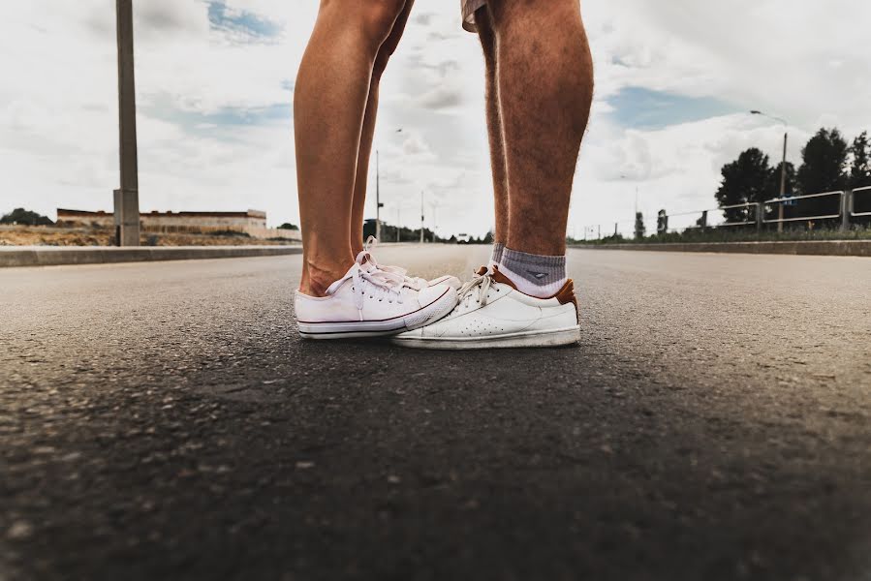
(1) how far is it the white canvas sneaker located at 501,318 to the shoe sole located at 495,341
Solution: 0.04 meters
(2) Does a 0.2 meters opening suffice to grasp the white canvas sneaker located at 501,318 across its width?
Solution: Yes
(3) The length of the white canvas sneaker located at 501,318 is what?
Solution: 0.30 meters
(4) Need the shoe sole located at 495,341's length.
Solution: 0.29 meters
